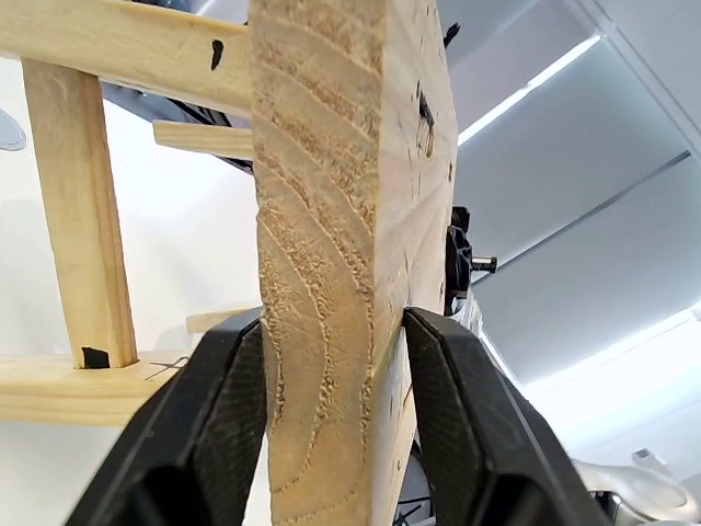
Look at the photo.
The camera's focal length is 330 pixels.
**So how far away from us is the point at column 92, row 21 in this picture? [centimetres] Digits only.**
10.2

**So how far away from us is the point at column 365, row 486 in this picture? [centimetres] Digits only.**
8.4

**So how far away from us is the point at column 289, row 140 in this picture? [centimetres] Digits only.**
7.2

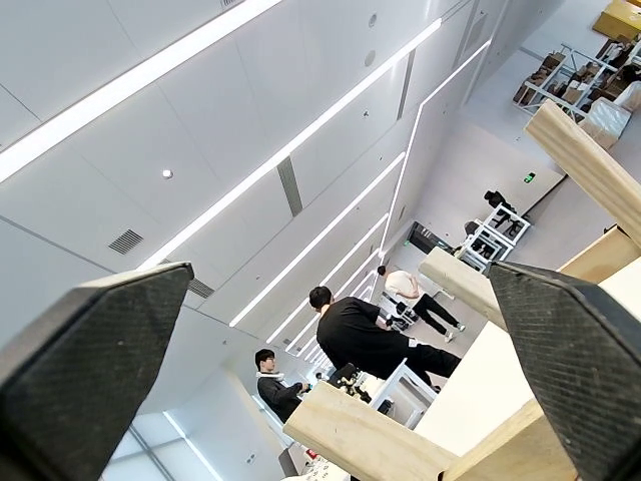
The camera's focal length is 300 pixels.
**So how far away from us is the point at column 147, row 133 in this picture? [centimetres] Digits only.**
173.6

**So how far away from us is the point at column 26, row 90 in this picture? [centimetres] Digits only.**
126.4

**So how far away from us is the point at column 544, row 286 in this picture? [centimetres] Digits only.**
7.1

